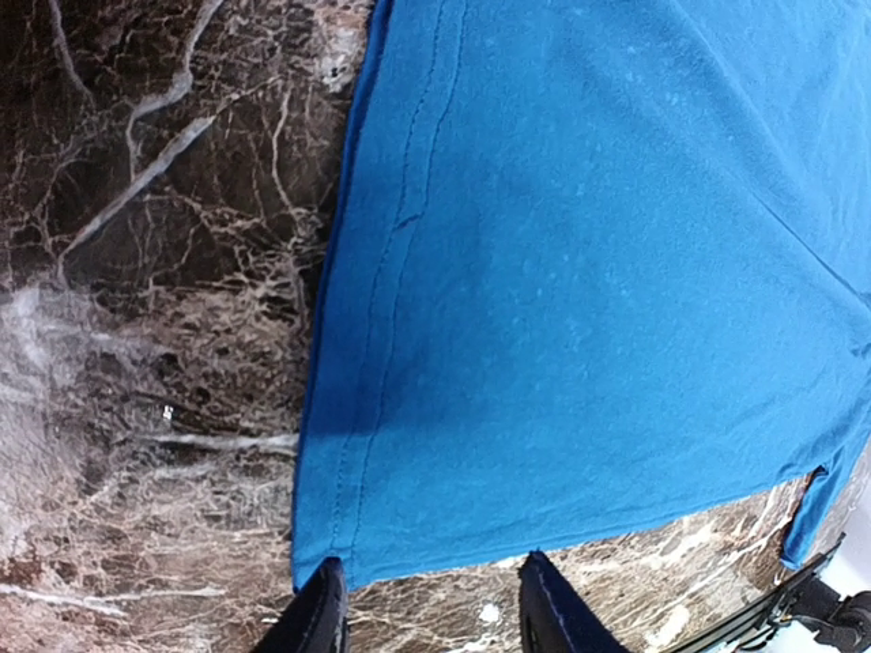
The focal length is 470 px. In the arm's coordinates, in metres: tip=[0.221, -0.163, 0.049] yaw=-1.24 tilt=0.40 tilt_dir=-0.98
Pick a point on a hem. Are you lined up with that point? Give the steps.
Hem: at (408, 543)
Going straight down, the gripper lands at: (382, 484)
Offset right in the image: about 0.007 m
Offset up in the image: about -0.027 m
Image right, in the arm's axes = (cos(yaw), sin(yaw)) = (cos(-1.24), sin(-1.24)) = (0.325, -0.946)
Image up, in the arm's axes = (-sin(yaw), cos(yaw)) = (0.946, 0.325)
Move = offset right * image right + offset up * image up = 0.007 * (0.325, -0.946) + (-0.027) * (0.946, 0.325) = (-0.023, -0.015) m
Goal = tip + move = (0.221, -0.163) + (-0.023, -0.015) = (0.198, -0.178) m
Distance to move = sqrt((-0.023)^2 + (-0.015)^2) = 0.027 m
Lined up (within 0.02 m)? 0.027 >= 0.02, so no
